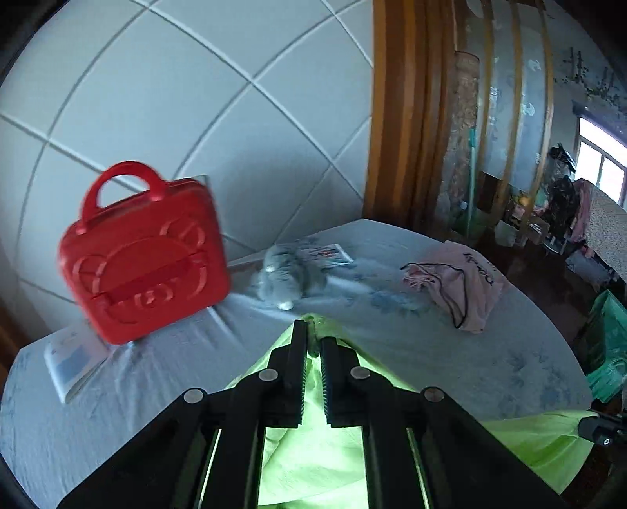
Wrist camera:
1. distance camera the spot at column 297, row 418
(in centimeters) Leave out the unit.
6.8
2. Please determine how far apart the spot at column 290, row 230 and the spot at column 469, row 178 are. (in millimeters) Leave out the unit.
1101
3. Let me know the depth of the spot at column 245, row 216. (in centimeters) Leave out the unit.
72.4
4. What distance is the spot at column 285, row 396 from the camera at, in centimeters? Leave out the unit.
7.6
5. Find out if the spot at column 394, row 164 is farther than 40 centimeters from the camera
Yes
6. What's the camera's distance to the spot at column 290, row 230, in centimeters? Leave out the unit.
85.6
